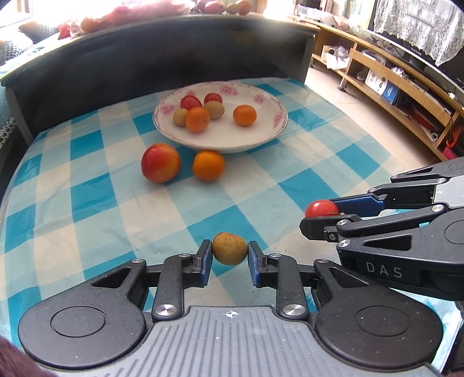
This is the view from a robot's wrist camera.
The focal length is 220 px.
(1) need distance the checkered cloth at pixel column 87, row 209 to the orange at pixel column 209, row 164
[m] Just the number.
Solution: 0.141
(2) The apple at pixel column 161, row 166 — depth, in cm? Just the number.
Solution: 20.7
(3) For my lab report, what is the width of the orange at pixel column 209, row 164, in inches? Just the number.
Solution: 1.3
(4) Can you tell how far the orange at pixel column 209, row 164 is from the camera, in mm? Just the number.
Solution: 218
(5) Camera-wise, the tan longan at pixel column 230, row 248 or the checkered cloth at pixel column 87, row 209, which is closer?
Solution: tan longan
